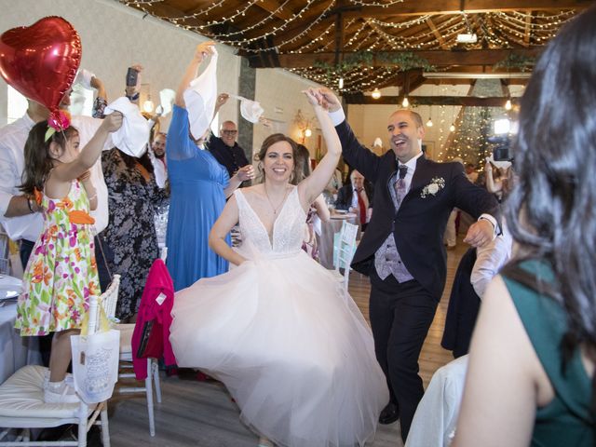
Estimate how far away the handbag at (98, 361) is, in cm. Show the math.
Edges: (96, 331), (96, 404)
Physical size ≈ 24.5 cm
Size in the image = 404 − 331 = 73 px
Focal length ≈ 540 px
Depth = focal length × physical size / size in the image = 540 × 24.5 / 73 = 181.2 cm
